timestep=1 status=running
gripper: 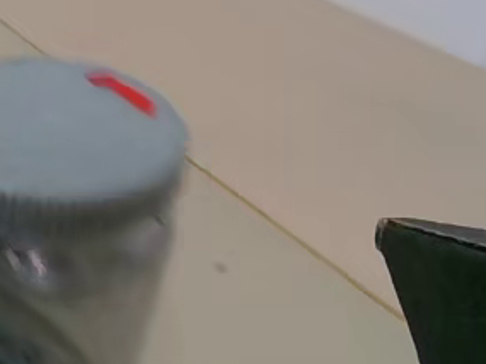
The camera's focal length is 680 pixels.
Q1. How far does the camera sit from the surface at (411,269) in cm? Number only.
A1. 10.0

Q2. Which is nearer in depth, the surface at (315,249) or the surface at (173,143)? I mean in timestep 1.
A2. surface at (173,143)

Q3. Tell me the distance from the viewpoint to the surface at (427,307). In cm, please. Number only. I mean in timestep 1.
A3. 9.6

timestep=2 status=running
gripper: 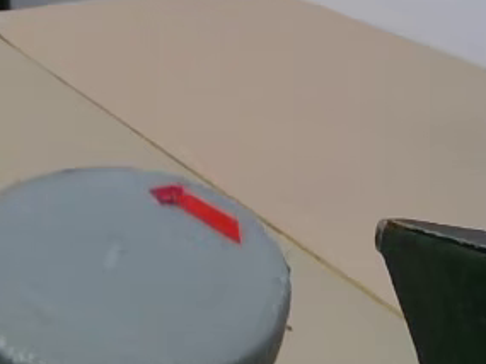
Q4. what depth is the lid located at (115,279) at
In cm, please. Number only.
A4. 8.0

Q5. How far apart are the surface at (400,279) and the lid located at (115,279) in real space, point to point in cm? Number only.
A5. 4.3

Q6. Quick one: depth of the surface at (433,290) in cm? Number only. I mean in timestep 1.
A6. 9.4

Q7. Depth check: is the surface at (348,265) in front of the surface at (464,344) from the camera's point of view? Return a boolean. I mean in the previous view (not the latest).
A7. false

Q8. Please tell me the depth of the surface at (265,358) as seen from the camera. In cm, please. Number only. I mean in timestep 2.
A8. 8.7

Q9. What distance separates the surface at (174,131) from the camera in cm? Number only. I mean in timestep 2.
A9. 48.9

